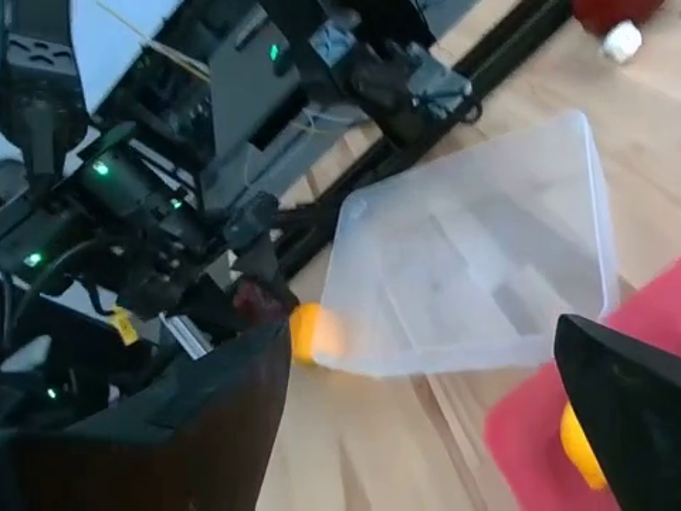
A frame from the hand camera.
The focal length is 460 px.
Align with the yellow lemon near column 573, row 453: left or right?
Right.
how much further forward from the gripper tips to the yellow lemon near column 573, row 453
11.2 cm.
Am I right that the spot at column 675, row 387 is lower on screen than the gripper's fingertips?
Yes.
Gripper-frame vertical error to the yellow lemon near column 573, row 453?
Down 14.3 cm.
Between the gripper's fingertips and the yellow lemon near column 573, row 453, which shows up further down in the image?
The yellow lemon near column 573, row 453.
